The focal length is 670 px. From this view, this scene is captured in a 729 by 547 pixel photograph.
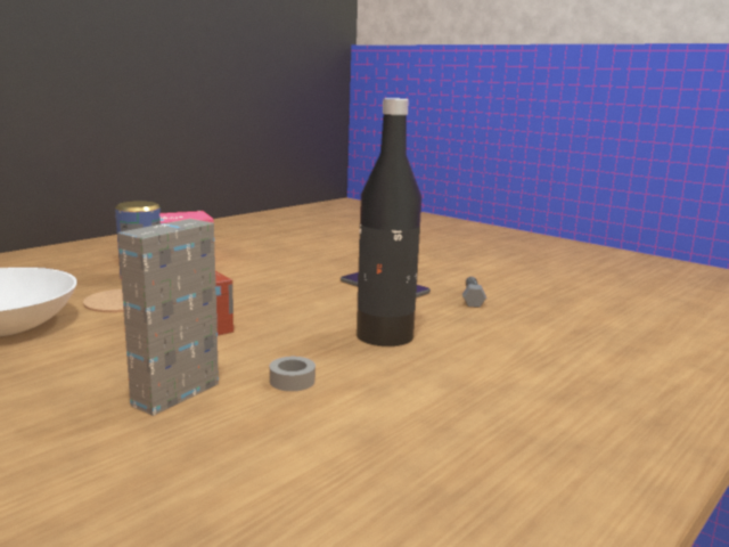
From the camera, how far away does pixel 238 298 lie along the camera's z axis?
1.00 m

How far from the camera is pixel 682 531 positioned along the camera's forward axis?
510mm

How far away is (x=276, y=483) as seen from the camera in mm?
552

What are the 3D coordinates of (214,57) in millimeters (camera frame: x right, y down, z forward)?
(-325, -468, 1449)

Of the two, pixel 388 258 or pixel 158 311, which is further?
pixel 388 258

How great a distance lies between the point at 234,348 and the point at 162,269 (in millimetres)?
218

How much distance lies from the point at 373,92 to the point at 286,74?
0.811 feet

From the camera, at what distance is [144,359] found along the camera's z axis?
2.099 ft

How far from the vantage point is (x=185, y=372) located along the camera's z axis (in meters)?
0.68

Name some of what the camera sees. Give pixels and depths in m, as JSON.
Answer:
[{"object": "bolt", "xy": [473, 293], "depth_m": 0.992}, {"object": "bottle", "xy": [388, 238], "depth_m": 0.802}, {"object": "box", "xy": [169, 312], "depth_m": 0.645}]

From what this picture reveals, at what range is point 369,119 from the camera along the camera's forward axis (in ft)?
5.79

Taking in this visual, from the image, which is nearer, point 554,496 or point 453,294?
point 554,496

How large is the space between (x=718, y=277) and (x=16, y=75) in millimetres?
1289

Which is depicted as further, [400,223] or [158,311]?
[400,223]

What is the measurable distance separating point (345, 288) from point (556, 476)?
54.9 cm

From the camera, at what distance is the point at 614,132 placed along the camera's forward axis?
1.35 meters

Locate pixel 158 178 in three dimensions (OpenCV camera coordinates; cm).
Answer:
(-43.3, -20.0, 140.8)

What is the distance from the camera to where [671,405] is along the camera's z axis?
714 millimetres
